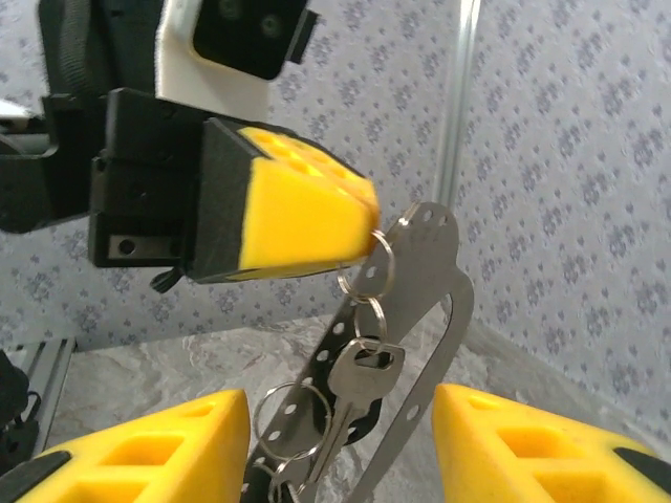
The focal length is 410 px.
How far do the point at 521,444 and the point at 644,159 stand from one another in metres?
0.639

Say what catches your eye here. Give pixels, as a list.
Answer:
- silver key [361, 385]
- perforated grey metal plate [438, 314]
- keyring [377, 262]

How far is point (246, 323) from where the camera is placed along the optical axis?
2.663ft

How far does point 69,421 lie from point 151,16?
19.85 inches

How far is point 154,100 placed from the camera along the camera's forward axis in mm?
144

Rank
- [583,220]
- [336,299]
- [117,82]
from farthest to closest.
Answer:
[336,299], [583,220], [117,82]

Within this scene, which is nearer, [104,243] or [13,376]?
[104,243]

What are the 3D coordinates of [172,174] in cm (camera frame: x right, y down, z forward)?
(-6.3, -3.0, 15.6)

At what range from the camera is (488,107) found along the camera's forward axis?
0.793 metres

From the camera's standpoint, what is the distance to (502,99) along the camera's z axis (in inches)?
29.94

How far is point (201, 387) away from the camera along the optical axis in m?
0.581

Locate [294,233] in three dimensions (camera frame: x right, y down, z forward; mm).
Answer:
(-13, -6, 121)

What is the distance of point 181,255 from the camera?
0.164m

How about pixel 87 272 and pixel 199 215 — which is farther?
pixel 87 272

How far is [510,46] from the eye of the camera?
735 millimetres

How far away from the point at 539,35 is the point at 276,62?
0.687 meters

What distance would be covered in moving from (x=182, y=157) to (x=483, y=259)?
77.2 cm

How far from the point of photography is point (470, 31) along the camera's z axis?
0.800 meters
